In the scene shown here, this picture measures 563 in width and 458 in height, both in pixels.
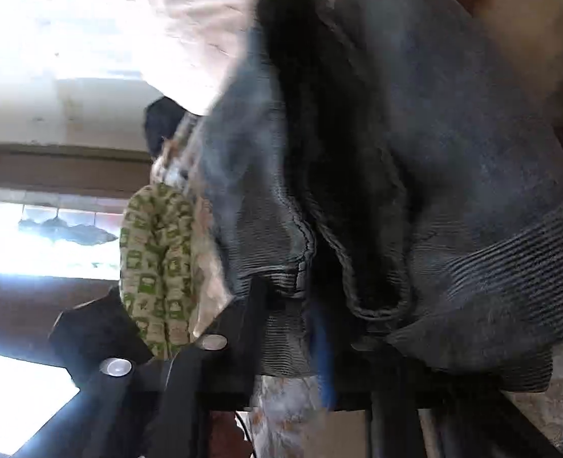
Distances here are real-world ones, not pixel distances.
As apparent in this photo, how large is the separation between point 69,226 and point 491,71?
4.708 ft

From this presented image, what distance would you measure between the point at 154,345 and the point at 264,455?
37.6cm

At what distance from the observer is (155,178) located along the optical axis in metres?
0.866

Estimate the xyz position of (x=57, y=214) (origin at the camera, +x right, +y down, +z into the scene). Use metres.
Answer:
(-0.966, -0.044, 1.102)

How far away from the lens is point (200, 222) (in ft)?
1.945

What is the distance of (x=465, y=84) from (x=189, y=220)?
2.173 feet

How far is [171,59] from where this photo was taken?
408 mm

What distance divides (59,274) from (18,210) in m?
0.349

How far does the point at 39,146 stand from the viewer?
3.580 ft

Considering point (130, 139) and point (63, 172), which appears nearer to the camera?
point (63, 172)

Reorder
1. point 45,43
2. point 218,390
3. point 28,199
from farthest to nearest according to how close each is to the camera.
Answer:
point 28,199
point 45,43
point 218,390

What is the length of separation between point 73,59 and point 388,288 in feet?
3.892

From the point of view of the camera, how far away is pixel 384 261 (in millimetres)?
105

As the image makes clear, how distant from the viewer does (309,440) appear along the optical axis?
18.6 centimetres

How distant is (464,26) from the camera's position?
0.077 metres

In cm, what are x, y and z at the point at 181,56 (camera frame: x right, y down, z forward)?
(-15.0, -25.1, 39.5)

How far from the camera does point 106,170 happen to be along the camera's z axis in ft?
4.038

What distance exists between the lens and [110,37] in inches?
29.17

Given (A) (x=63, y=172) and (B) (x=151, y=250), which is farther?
(A) (x=63, y=172)

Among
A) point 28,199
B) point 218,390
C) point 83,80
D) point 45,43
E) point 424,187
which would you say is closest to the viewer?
point 218,390

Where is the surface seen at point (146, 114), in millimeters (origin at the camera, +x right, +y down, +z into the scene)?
(-434, -358, 885)

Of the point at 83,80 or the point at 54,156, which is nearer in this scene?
the point at 83,80

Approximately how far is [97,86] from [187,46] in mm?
894
